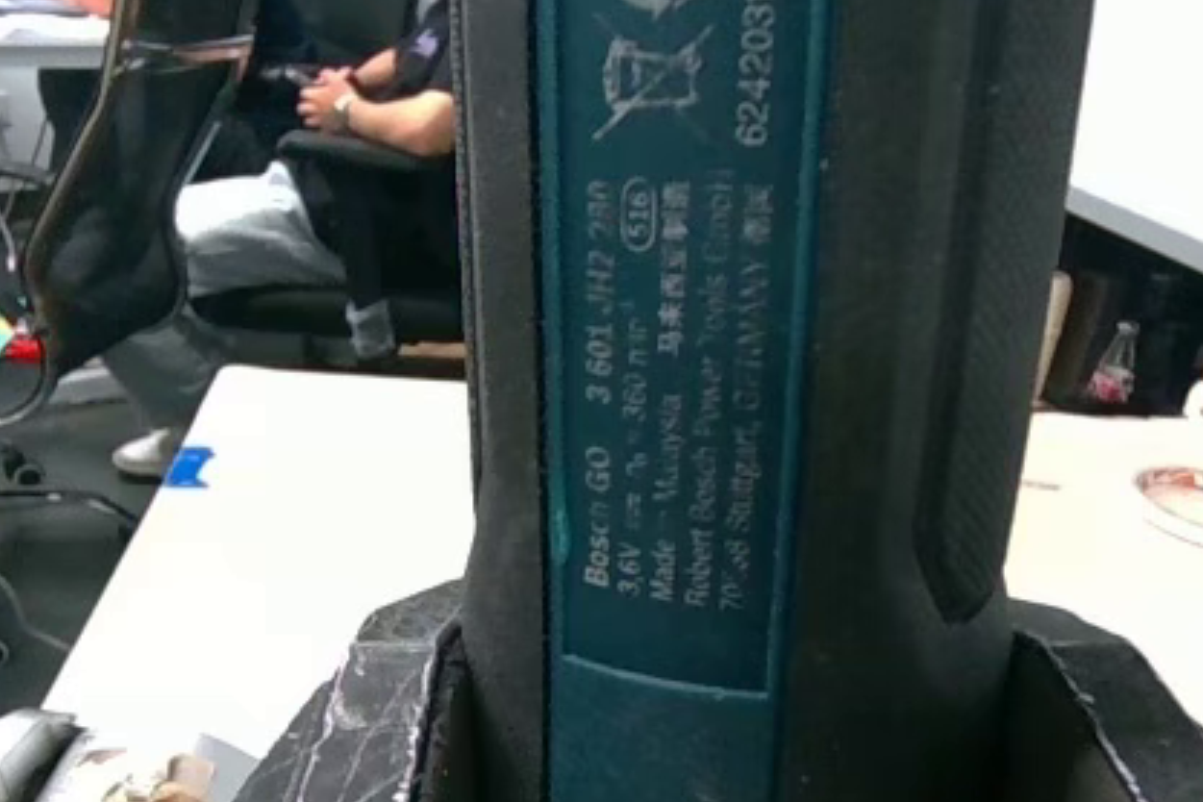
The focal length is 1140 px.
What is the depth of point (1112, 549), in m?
0.58
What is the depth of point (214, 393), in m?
0.63
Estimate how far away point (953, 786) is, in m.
0.07
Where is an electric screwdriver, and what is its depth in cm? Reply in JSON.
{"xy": [771, 258], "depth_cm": 5.9}
